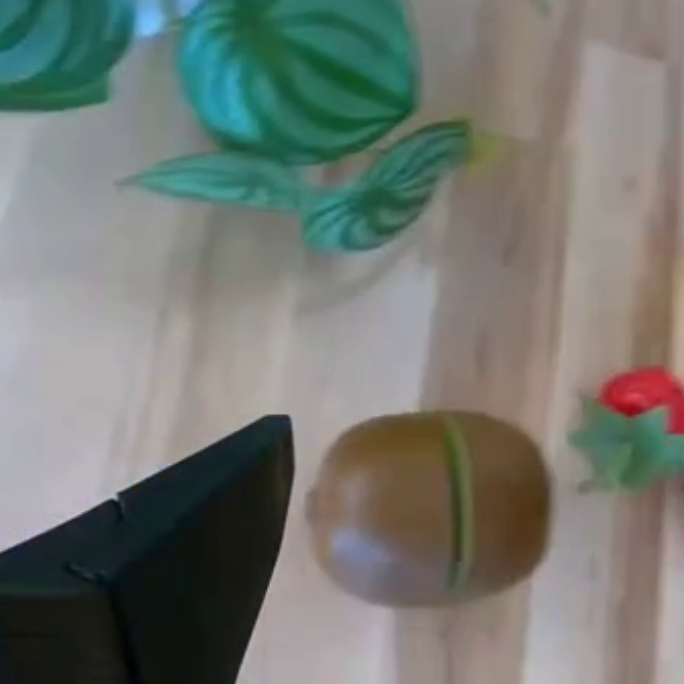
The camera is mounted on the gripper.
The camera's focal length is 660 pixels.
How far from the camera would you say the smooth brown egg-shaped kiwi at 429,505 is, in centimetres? 16.3 centimetres
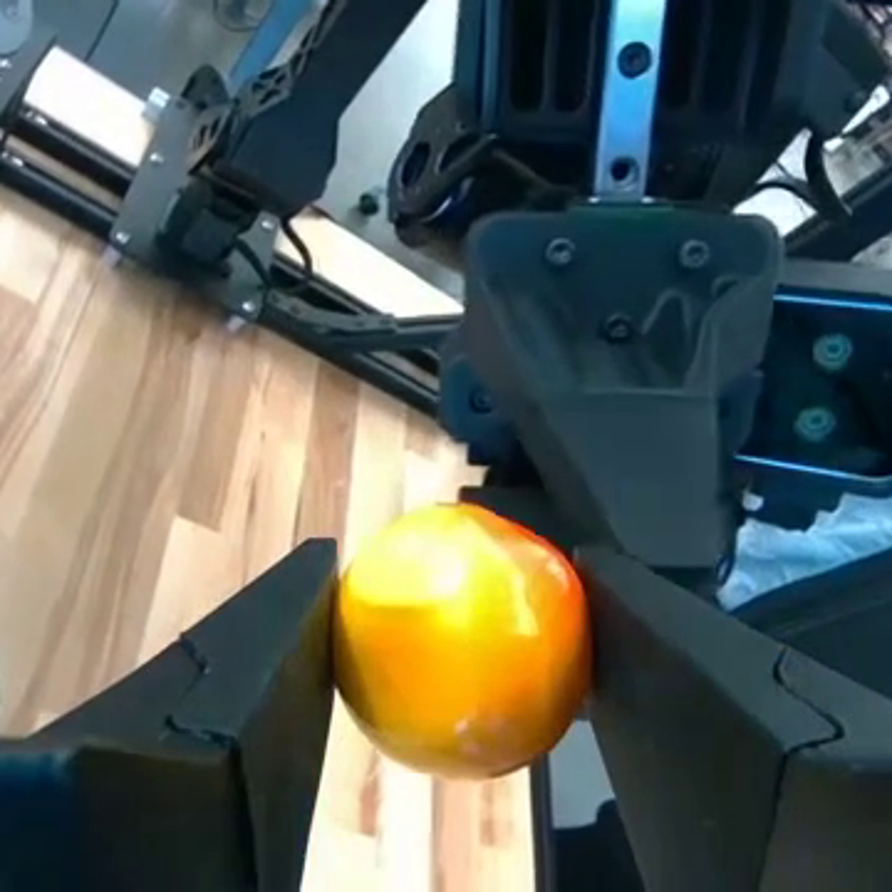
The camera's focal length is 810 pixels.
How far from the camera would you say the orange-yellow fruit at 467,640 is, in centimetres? 8.5 centimetres
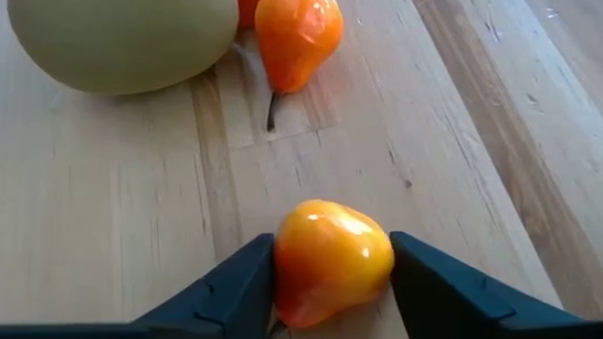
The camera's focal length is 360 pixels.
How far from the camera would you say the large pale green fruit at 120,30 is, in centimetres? 10.8 centimetres
